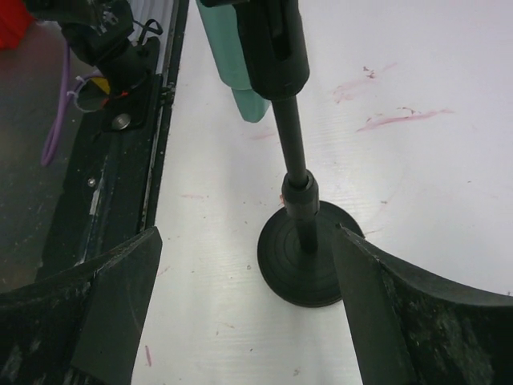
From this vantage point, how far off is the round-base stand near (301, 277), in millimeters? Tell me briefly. The depth is 302 mm.
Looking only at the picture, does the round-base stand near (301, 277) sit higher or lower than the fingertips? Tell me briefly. The round-base stand near (301, 277) is lower in the picture.
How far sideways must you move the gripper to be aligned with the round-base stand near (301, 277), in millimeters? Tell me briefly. Something like 48 mm right.
